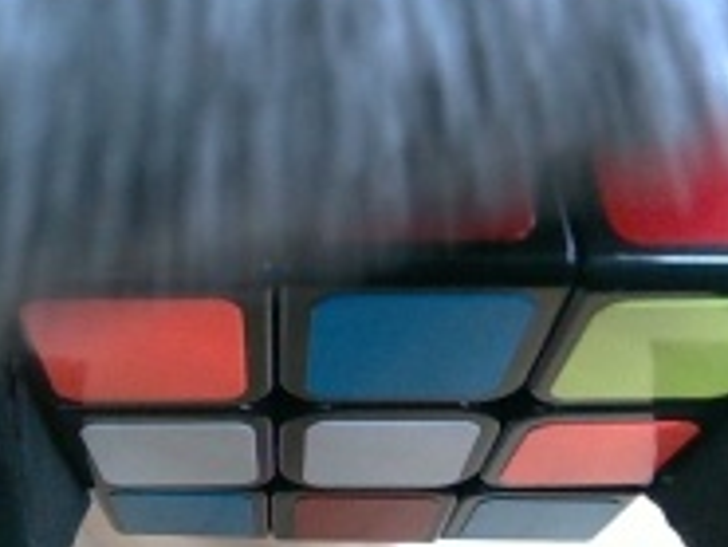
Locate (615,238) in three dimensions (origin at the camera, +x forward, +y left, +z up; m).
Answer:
(0.064, -0.018, 0.003)

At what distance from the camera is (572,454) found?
85mm

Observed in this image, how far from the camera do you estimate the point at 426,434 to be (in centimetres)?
8.1

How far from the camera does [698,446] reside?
0.277 feet

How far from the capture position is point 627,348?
71 millimetres

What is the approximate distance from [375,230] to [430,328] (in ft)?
0.035

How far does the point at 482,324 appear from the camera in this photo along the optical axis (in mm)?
67

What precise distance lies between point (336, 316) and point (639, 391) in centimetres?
2.9

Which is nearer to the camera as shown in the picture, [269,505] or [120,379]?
[120,379]

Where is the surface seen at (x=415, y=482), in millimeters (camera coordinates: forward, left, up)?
(89, -5, -21)

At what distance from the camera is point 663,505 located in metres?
0.092

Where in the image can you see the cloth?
(139, 5)

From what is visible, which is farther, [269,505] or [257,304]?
[269,505]

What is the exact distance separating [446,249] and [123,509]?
5.0cm

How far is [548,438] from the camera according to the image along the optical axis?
0.082 meters

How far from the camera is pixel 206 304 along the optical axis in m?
0.064
